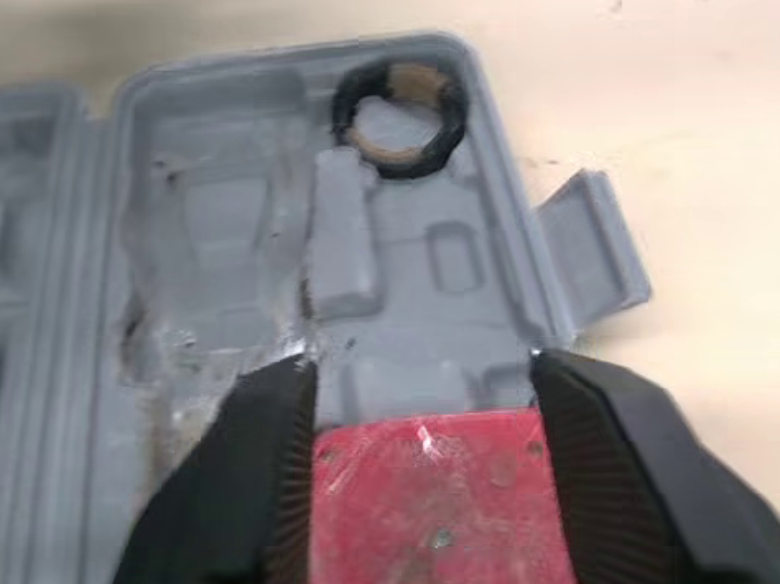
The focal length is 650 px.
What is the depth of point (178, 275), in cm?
19.8
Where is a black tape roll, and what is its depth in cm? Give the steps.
Location: (418, 83)
Endpoints: (330, 113), (465, 127)
Size in pixels = sqrt((465 - 330)**2 + (127 - 113)**2) = 136 px
True size ~ 4.6 cm
Depth = focal length * true size / size in pixels = 650 * 4.6 / 136 = 22.0 cm
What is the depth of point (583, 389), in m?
0.08
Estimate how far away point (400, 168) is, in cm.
20.8
